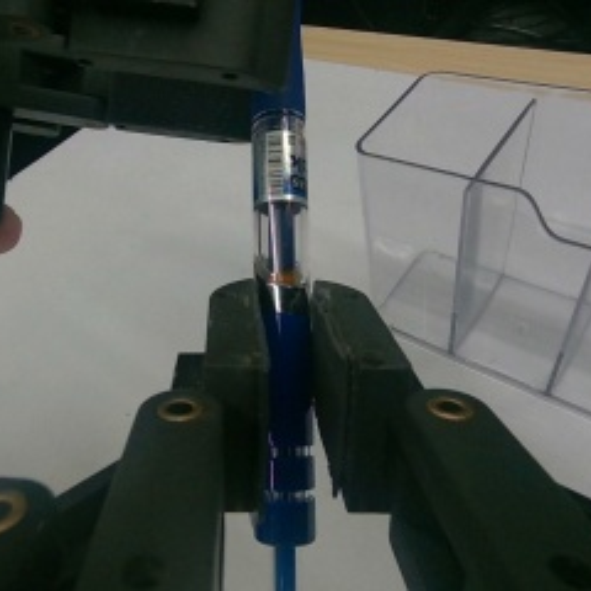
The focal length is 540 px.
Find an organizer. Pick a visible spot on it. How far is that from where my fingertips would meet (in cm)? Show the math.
Where the fingertips would meet: at (280, 326), depth ≈ 11.2 cm
Organizer: at (562, 200), depth ≈ 21.4 cm
Forward = object depth - fingertip depth = 21.4 - 11.2 = 10.2 cm
Right of the fingertips ≈ 12.2 cm
Down from the fingertips ≈ -4.4 cm
Straight-line distance = √(forward² + right² + down²) = √(10.2² + 12.2² + (-4.4)²) = 16.5 cm
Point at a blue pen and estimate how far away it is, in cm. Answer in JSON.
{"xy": [284, 523], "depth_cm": 9.2}
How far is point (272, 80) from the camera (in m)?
0.095
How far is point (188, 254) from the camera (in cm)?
33.1
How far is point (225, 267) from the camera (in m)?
0.316
